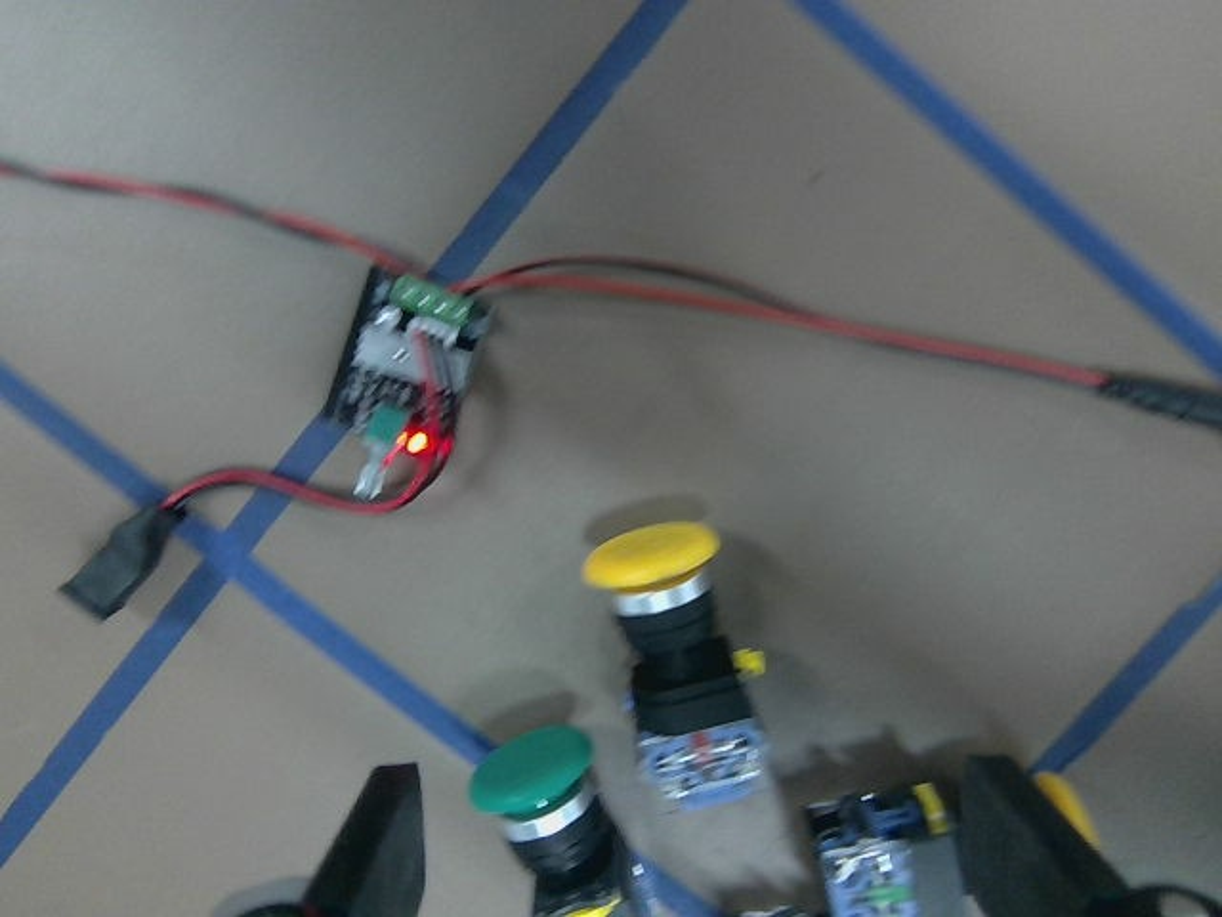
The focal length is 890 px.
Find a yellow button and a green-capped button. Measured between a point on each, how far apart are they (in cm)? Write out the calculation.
Yellow button: at (659, 554), depth: about 23.7 cm
Green-capped button: at (527, 778), depth: about 24.7 cm
Offset across the image: about 7.3 cm
Depth offset = 24.7 - 23.7 = 1.0 cm
Distance = sqrt(offset across the image^2 + depth offset^2) = sqrt(7.3^2 + 1.0^2) = 7.4 cm
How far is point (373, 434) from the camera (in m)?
0.250
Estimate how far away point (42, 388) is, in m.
0.261
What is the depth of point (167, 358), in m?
0.260
